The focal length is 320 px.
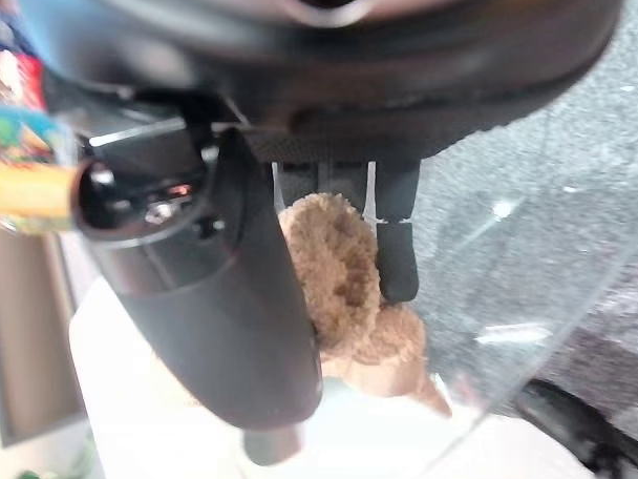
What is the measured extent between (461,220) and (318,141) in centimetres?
51.1

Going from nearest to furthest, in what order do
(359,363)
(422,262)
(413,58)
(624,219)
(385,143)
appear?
(413,58) < (385,143) < (359,363) < (624,219) < (422,262)

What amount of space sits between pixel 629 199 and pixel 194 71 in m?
0.53

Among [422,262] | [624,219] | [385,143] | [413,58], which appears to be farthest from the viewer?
[422,262]

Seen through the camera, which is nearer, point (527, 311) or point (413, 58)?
point (413, 58)

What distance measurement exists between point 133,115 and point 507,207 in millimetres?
534

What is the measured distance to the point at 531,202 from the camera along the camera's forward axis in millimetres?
463

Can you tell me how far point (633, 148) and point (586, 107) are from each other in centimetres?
7.5

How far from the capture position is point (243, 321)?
6.8 cm

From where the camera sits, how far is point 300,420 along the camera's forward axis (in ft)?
0.32

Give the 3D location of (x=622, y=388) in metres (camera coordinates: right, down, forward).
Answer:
(0.399, 0.195, 0.413)

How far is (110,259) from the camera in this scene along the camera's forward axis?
5.4 centimetres

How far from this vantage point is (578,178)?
16.83 inches

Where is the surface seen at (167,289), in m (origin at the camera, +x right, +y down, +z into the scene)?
(-0.028, 0.009, 0.057)

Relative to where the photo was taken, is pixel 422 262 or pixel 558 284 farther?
pixel 422 262

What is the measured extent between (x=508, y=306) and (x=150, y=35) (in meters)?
0.56

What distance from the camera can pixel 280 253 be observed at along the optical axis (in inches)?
2.80

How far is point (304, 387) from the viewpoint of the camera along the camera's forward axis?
0.09m

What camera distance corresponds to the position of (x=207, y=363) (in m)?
0.07

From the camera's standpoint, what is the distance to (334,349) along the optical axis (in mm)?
97

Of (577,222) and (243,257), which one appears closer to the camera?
(243,257)

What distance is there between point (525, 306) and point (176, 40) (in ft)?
1.83

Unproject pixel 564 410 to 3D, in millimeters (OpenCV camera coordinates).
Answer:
(347, 242, 448)
